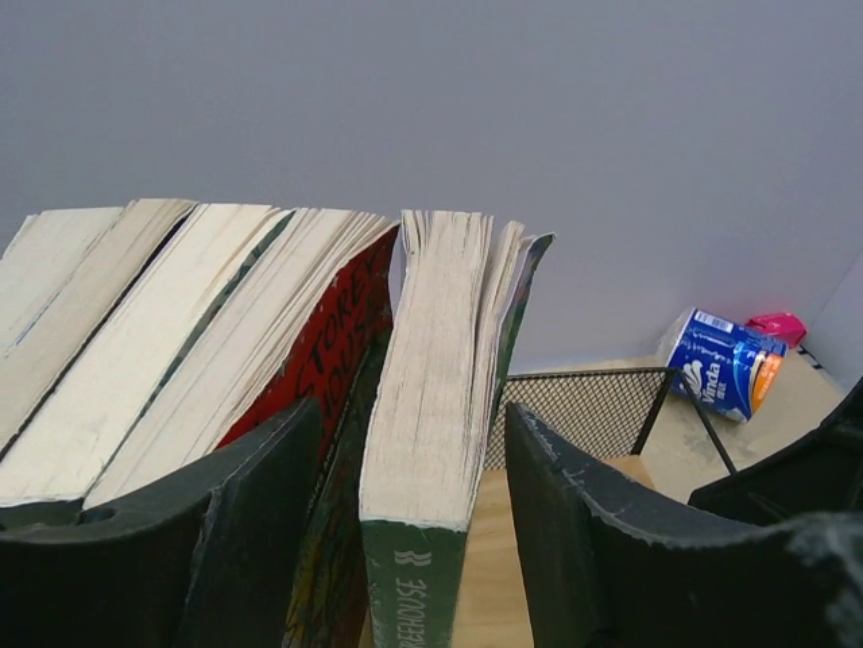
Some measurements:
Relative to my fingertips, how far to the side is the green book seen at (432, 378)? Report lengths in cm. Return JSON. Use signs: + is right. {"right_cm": 0.6}
